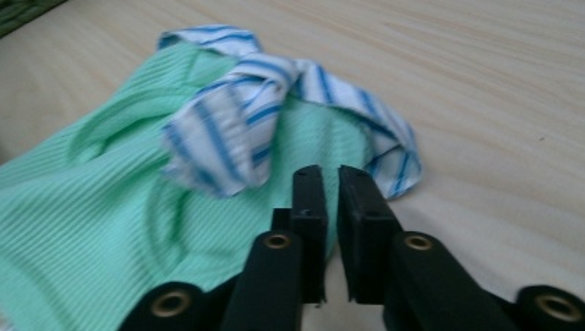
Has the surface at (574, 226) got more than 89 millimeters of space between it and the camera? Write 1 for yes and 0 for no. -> 1
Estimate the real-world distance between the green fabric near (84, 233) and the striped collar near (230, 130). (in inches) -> 2.4 inches
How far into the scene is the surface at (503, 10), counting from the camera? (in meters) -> 0.177 meters
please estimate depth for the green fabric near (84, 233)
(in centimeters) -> 10.7 centimeters
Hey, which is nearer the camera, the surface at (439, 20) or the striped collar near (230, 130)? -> the striped collar near (230, 130)
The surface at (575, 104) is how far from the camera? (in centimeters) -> 13.9 centimeters
